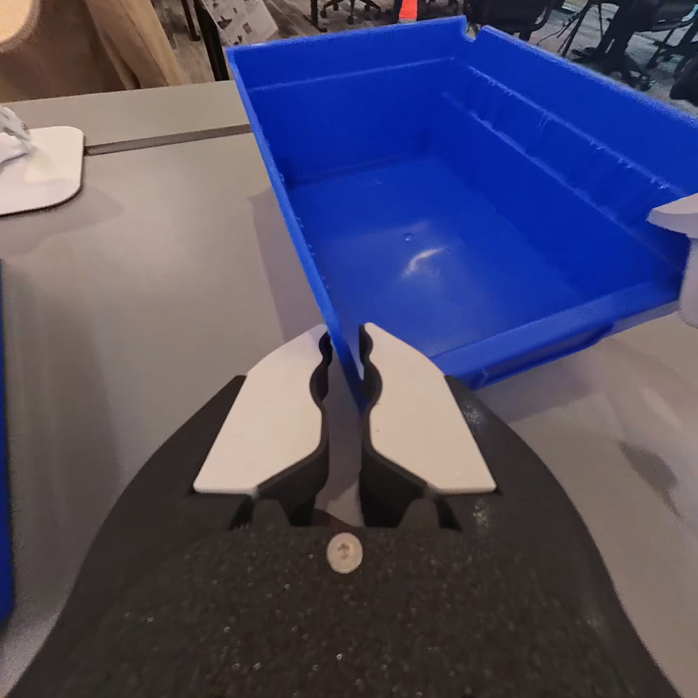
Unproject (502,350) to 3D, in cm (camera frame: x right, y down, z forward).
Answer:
(7.1, 0.1, 13.4)

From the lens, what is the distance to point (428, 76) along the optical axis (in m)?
0.276

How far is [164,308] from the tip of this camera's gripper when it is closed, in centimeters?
15.8

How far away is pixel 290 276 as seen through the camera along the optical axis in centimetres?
24.2

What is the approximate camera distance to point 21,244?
24.9cm

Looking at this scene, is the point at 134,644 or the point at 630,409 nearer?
the point at 134,644

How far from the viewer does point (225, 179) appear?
1.023 ft

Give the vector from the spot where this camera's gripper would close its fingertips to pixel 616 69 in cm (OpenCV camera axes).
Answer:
(230.3, -239.2, 237.4)

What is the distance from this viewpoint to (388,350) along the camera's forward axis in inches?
4.20

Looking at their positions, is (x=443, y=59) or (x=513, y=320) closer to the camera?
(x=513, y=320)

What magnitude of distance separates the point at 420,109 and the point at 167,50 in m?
1.373

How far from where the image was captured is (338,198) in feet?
0.953

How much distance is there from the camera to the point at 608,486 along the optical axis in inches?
6.46

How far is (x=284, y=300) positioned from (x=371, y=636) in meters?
0.209

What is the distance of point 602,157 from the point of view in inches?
7.40

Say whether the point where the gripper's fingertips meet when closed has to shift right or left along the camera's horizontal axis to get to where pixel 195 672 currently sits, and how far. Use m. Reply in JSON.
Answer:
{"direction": "left", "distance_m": 0.019}

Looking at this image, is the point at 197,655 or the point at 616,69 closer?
the point at 197,655

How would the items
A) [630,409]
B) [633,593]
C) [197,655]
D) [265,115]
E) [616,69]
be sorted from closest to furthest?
[197,655], [633,593], [630,409], [265,115], [616,69]

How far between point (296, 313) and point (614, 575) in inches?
9.12

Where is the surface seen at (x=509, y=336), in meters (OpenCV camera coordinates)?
(0.076, -0.006, 0.138)

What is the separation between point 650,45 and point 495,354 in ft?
16.755

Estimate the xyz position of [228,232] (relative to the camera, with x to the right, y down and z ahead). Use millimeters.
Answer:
(-110, -106, 268)

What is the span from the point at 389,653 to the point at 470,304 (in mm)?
217

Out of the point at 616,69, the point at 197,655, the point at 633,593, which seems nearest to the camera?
the point at 197,655

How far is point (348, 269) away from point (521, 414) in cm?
16.4

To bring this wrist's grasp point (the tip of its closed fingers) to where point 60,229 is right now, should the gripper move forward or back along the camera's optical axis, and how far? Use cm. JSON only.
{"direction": "forward", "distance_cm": 11.8}

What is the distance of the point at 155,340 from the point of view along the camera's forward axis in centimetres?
20.5
